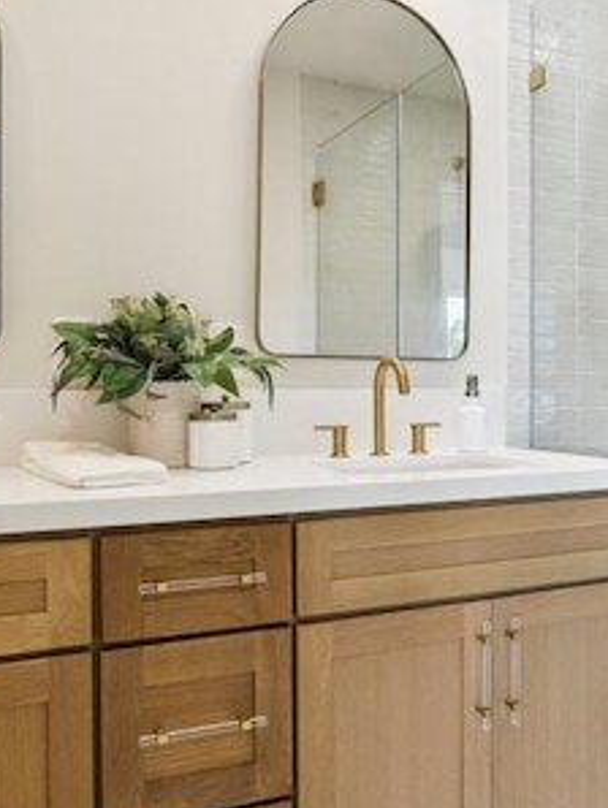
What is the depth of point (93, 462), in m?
1.355
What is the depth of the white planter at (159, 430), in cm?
164.1
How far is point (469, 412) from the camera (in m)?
1.982
